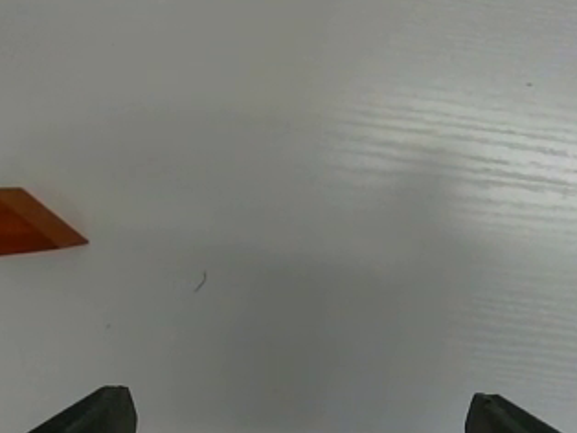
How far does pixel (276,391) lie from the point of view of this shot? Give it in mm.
323
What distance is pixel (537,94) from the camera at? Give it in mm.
296
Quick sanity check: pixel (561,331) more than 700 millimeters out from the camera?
No
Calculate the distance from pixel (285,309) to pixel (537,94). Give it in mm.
138
